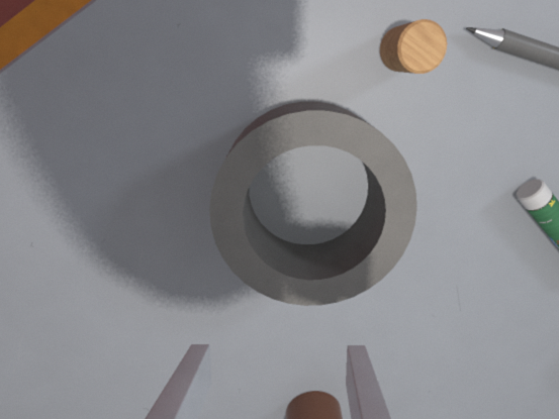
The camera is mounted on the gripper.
How far into the scene is the point at x=90, y=399, counting from the camera? Use cm. Answer in JSON.
=> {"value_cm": 31.8}
Which lies at the greater depth: the point at x=241, y=265 or the cylinder at x=413, y=46? Answer in JSON.
=> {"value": "point at x=241, y=265"}
Guess how far the point at x=77, y=260 is from the lens. Use cm. Answer in JSON.
=> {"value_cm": 27.9}
Of the point at x=401, y=211 and the point at x=332, y=346, is the latter farther from the camera? Answer in JSON.
=> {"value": true}
Please tell me the depth of the point at x=96, y=210 as seen from the camera. Use cm. Answer in JSON.
=> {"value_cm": 26.7}
